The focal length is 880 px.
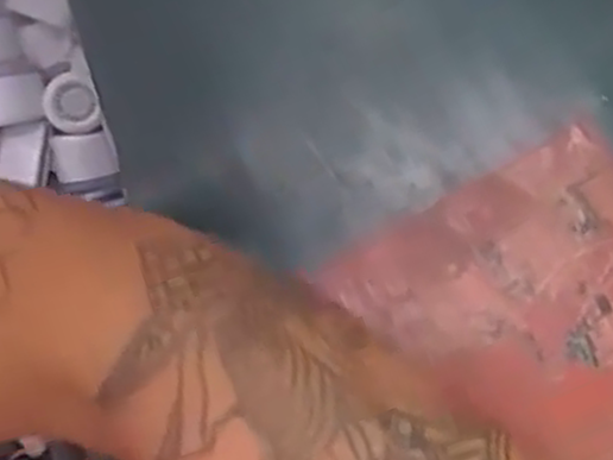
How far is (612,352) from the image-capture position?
1.060 feet

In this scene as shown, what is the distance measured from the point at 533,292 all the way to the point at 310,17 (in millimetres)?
179

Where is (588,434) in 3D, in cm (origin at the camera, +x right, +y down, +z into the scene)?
(10.2, 7.3, 31.6)

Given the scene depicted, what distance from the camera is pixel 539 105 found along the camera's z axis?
386 mm

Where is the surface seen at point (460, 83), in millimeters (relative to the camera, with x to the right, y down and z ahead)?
(73, -69, 406)

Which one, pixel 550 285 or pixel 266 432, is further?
pixel 550 285

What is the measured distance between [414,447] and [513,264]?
0.353 feet

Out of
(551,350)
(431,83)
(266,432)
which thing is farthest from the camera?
(431,83)

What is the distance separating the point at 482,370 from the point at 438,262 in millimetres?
44

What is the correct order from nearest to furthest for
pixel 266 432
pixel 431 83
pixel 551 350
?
pixel 266 432 < pixel 551 350 < pixel 431 83

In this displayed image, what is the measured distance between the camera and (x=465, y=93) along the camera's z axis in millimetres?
404

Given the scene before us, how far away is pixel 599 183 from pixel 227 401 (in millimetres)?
173

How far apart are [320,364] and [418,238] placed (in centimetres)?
10.2

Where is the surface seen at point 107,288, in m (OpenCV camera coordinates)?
(-0.054, 0.015, 0.262)

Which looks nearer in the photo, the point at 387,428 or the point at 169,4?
the point at 387,428

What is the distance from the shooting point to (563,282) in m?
0.331

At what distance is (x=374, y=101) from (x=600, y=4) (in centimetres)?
11.6

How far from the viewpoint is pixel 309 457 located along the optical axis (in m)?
0.250

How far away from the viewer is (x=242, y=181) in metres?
0.406

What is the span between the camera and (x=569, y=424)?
31.8 centimetres

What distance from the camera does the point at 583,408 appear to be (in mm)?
319

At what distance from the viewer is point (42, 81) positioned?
810 millimetres
